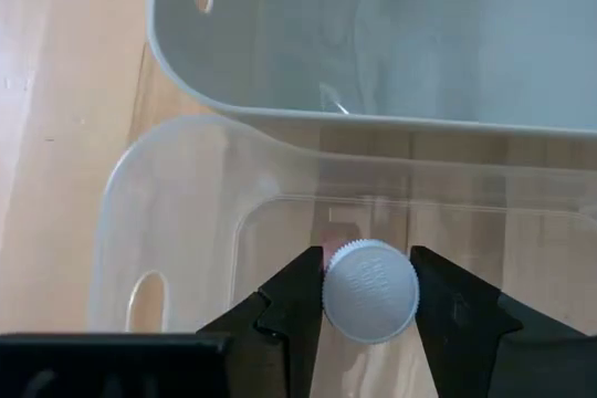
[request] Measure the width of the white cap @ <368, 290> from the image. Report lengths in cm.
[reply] 2.4 cm or so.
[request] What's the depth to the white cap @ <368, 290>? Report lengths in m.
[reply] It's 0.087 m away.
